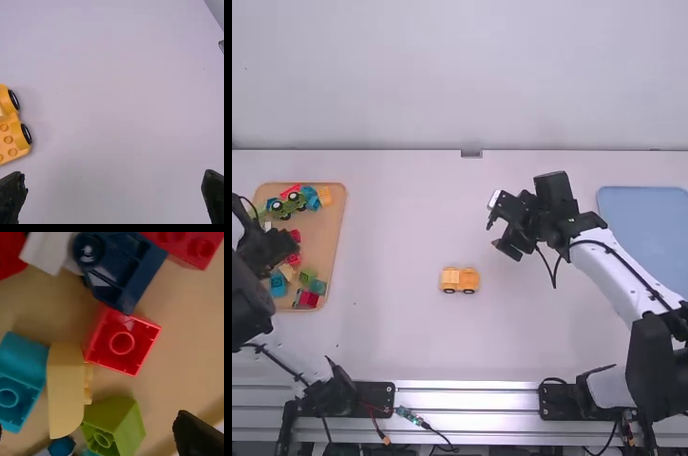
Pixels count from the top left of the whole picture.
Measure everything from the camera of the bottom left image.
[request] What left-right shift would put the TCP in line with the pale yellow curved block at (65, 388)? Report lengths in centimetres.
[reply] left 1.1 cm
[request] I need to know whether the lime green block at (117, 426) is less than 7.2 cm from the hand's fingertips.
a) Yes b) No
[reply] a
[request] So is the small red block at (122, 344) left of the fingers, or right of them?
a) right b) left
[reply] a
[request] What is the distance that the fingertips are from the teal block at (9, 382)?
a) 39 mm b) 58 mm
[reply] b
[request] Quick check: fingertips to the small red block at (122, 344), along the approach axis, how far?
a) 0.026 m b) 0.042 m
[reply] b
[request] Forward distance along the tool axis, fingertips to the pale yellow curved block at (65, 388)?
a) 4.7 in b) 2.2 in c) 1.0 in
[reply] c
